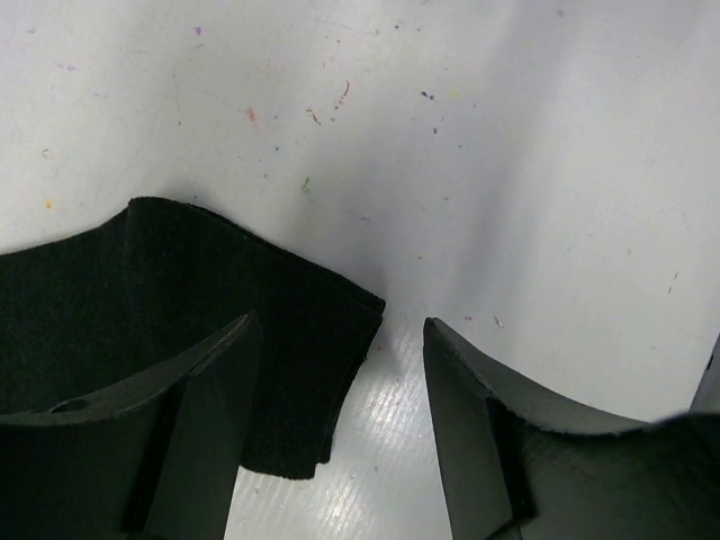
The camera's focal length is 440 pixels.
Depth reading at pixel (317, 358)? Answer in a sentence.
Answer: The depth is 192 mm.
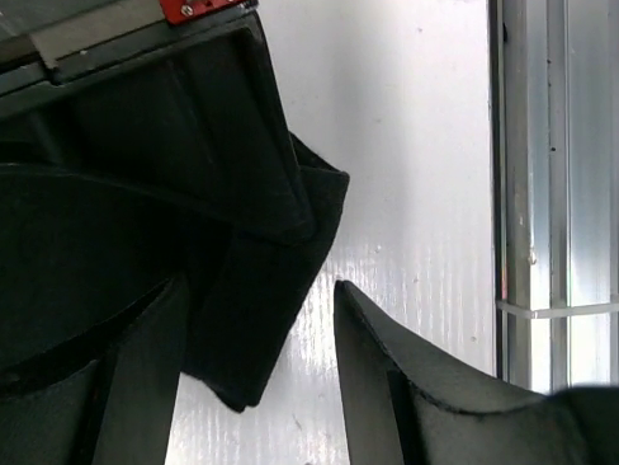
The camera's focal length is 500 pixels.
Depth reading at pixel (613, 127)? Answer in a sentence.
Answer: The depth is 224 mm.
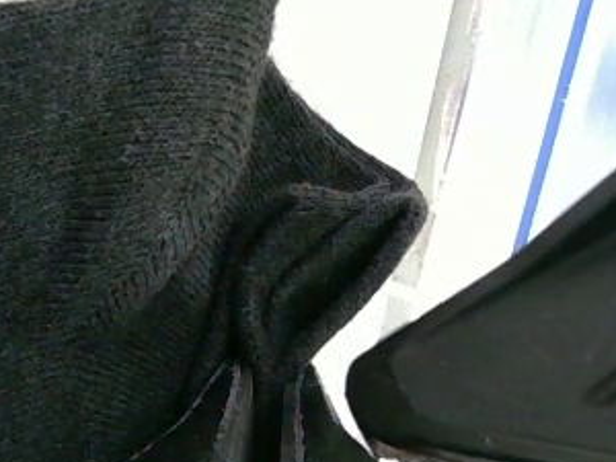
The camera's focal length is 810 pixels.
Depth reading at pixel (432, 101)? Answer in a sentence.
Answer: The depth is 194 mm.
